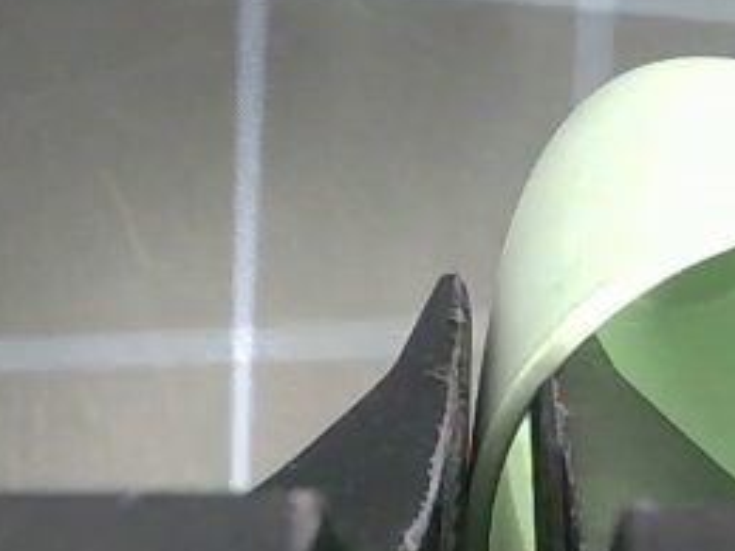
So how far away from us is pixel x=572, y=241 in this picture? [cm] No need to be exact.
12

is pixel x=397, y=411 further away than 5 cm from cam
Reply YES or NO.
YES

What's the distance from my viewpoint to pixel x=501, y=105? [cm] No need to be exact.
34

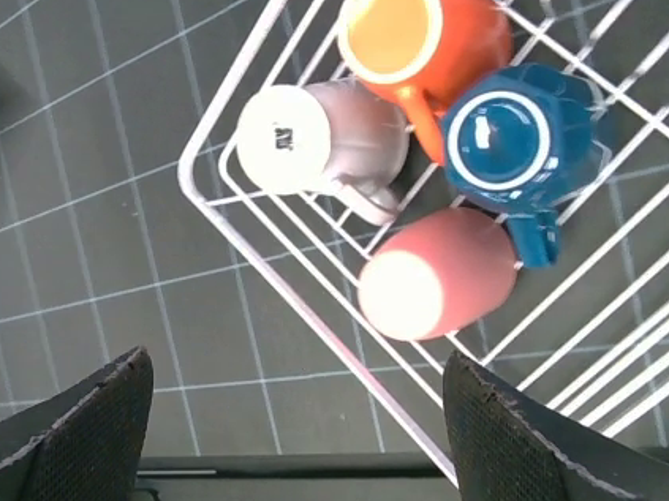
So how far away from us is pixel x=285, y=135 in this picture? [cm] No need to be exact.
39

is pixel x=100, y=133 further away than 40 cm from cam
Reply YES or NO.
YES

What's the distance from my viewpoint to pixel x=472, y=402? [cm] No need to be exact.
12

